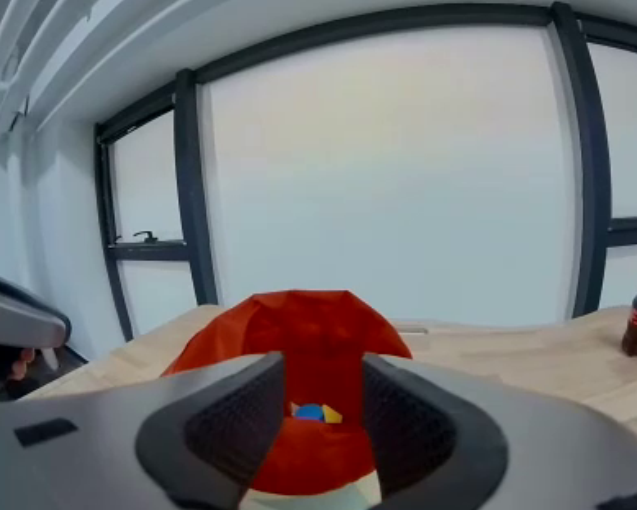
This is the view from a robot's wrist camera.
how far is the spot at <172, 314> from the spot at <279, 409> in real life Approx. 1.558 meters
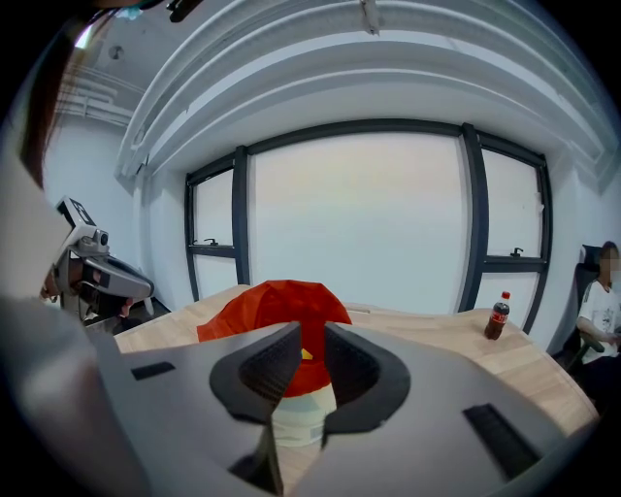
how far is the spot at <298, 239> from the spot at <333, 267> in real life Approx. 0.313 meters
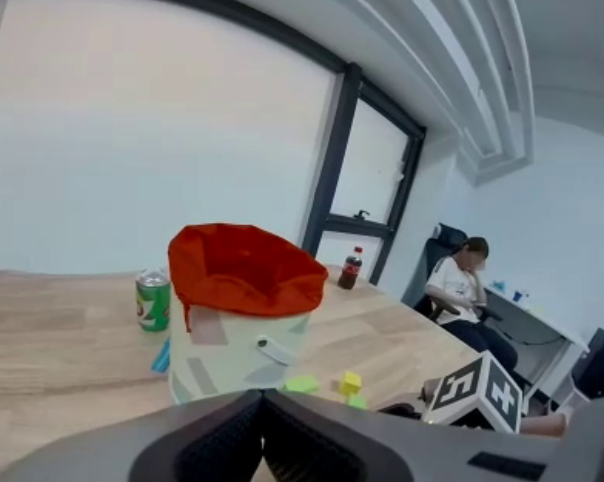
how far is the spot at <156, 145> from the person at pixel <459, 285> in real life Approx. 2.023 meters
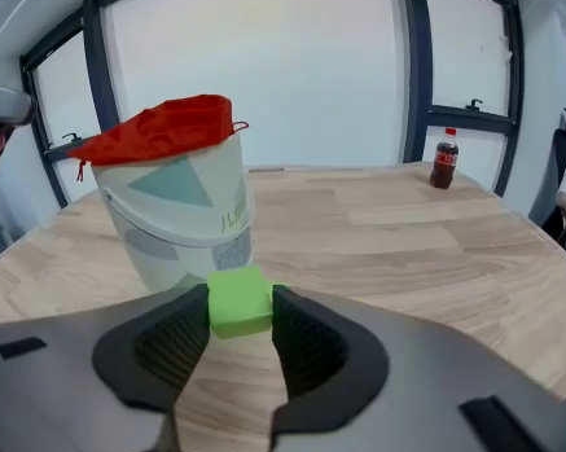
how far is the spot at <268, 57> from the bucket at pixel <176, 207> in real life Approx. 0.924 meters
